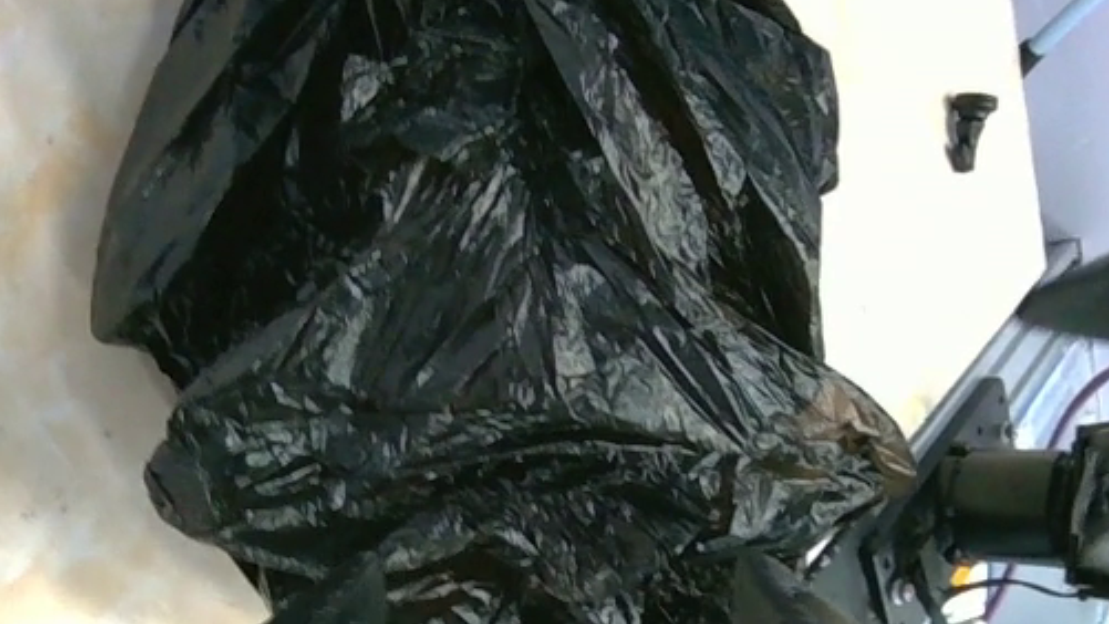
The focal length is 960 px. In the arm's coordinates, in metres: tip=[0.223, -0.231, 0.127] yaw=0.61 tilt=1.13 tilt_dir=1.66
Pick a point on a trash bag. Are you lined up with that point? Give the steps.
Trash bag: pixel (457, 268)
Where the gripper would land if it went straight down: (411, 565)
Error right in the picture ≈ -0.004 m
Error up in the picture ≈ 0.052 m
Picture right, in the arm's axes = (cos(yaw), sin(yaw)) = (cos(0.61), sin(0.61)) = (0.820, 0.573)
Picture up, in the arm's axes = (-sin(yaw), cos(yaw)) = (-0.573, 0.820)
Move = error right * picture right + error up * picture up = -0.004 * (0.820, 0.573) + 0.052 * (-0.573, 0.820) = (-0.033, 0.040) m
Goal = tip + move = (0.223, -0.231) + (-0.033, 0.040) = (0.190, -0.191) m
Length of the move = sqrt((-0.033)^2 + 0.040^2) = 0.052 m
Lined up (within 0.02 m)? 0.052 >= 0.02, so no
